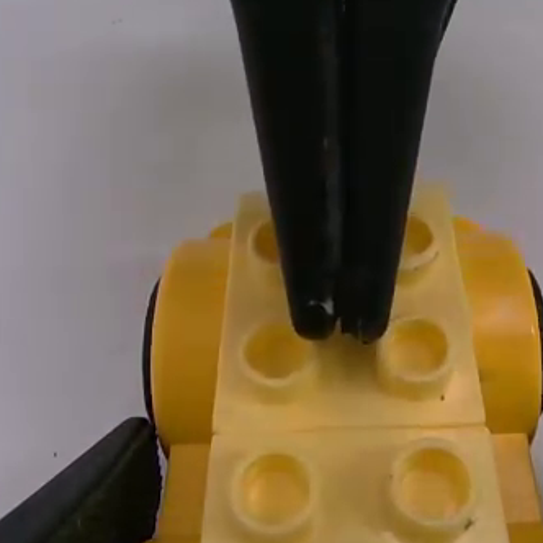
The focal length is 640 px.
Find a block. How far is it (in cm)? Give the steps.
Pixel: (365, 517)
Endpoints: (205, 516), (502, 516)
Size in pixels = 502 - 205 = 297 px
Actual size: about 2.9 cm
Distance = focal length * actual size / size in pixels = 640 * 2.9 / 297 = 6.2 cm
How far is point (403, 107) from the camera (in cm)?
6.3
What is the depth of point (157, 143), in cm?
15.6
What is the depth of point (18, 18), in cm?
19.0
